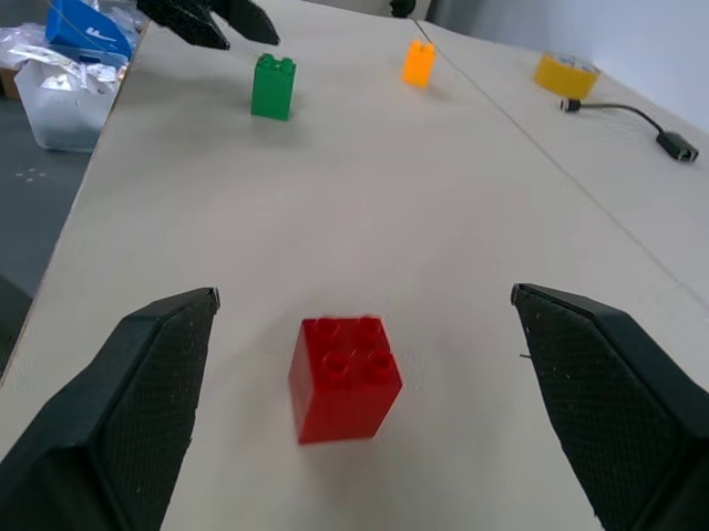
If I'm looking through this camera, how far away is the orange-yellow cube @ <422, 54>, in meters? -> Estimated at 0.477 m.
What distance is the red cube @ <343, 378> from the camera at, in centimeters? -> Its depth is about 14.2 cm.
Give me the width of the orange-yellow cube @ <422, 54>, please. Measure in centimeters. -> I'd estimate 3.1 cm.
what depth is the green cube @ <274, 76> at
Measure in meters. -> Roughly 0.325 m.
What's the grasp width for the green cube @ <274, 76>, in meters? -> Looks like 0.029 m.
